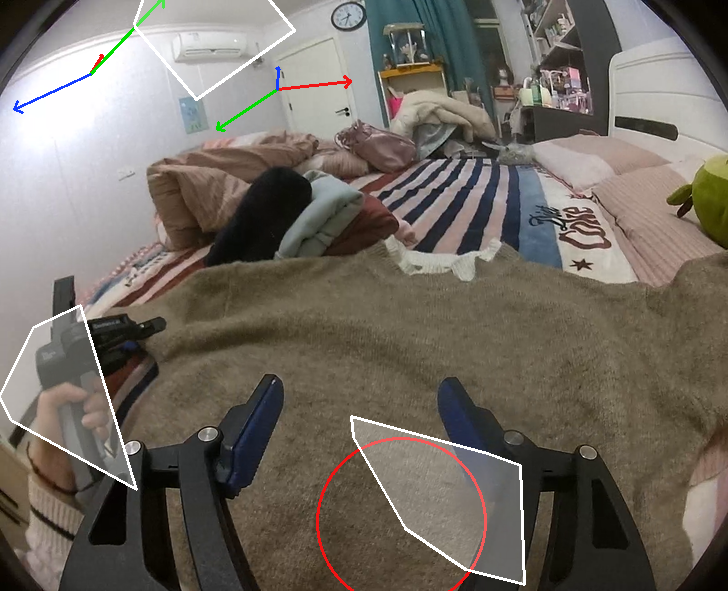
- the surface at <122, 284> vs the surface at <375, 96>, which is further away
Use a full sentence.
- Of the surface at <122, 284> and the surface at <375, 96>, the more remote from the camera is the surface at <375, 96>.
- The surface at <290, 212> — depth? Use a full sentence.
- The distance between the lens and the surface at <290, 212> is 36.9 cm.
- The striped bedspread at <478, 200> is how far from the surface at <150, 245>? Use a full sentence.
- The distance of the surface at <150, 245> from the striped bedspread at <478, 200> is about 117.8 cm.
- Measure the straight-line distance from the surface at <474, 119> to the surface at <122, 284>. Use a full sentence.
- The distance of the surface at <474, 119> from the surface at <122, 284> is about 198.7 cm.
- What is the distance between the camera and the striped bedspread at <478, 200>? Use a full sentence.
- The z-distance from the camera to the striped bedspread at <478, 200> is 57.2 cm.
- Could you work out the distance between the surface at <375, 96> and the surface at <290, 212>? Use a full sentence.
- The straight-line distance between the surface at <375, 96> and the surface at <290, 212> is 300.2 cm.
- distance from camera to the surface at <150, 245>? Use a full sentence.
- From the lens, the surface at <150, 245> is about 89.9 cm away.
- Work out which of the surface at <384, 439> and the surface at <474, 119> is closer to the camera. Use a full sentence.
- Between the surface at <384, 439> and the surface at <474, 119>, the one closer to the camera is the surface at <384, 439>.
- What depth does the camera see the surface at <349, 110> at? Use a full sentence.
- From the lens, the surface at <349, 110> is about 261.7 cm away.
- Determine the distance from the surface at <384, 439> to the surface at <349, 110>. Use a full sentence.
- The surface at <384, 439> and the surface at <349, 110> are 340.0 cm apart.
